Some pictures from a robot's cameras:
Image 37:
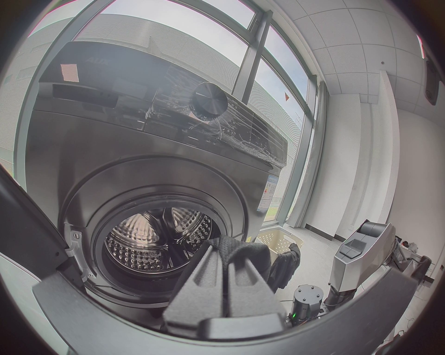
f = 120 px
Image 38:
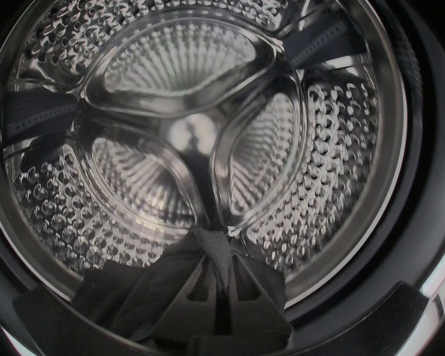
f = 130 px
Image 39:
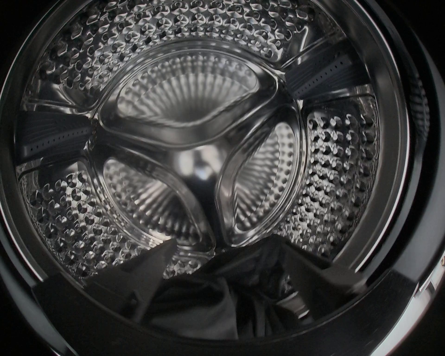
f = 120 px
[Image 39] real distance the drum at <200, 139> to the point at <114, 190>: 22 cm
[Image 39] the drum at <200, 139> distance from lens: 20 cm
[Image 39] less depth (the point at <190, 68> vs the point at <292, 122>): the point at <190, 68>
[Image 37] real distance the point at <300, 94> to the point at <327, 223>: 220 cm
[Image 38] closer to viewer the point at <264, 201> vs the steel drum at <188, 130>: the steel drum at <188, 130>
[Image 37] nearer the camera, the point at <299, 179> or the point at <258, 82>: the point at <258, 82>
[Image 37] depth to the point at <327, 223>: 161 cm
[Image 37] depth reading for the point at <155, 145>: 16 cm
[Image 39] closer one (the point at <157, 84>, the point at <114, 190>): the point at <157, 84>
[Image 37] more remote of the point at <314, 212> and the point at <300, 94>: the point at <314, 212>
